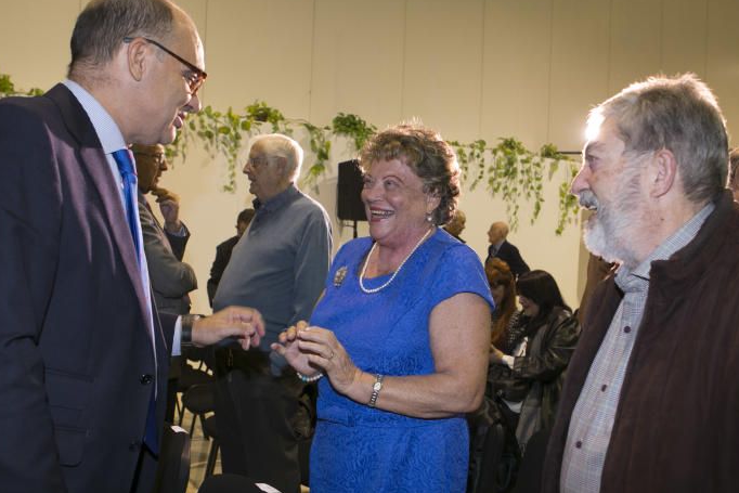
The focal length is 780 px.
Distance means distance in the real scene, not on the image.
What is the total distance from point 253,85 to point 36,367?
665cm

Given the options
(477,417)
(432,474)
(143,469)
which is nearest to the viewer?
(143,469)

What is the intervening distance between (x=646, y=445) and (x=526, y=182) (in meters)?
8.19

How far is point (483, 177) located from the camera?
29.6 feet

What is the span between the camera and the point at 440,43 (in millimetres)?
9238

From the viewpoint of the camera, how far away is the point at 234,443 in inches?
145

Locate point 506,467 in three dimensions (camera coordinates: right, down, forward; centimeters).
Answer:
(71, 115, 404)

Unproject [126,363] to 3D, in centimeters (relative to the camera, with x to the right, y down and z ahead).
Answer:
(-47, 22, 150)

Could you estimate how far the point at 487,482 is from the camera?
129 inches

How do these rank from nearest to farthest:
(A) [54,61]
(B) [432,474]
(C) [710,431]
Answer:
1. (C) [710,431]
2. (B) [432,474]
3. (A) [54,61]

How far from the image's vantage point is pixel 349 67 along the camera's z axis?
8457mm

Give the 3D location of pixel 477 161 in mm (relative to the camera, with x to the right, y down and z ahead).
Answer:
(1241, -971, 8992)

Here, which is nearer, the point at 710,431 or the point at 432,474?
the point at 710,431

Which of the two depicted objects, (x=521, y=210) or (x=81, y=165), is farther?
(x=521, y=210)

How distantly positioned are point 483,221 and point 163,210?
4564 mm

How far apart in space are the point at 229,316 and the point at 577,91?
9.46 metres

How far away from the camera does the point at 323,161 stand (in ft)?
25.7

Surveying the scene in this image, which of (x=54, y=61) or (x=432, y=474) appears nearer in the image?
(x=432, y=474)

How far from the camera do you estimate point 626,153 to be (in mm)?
1601

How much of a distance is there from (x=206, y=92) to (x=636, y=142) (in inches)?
246

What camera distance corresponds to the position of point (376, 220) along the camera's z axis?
2.37m

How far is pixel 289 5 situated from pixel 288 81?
77 cm

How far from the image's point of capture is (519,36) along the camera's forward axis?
10054 millimetres
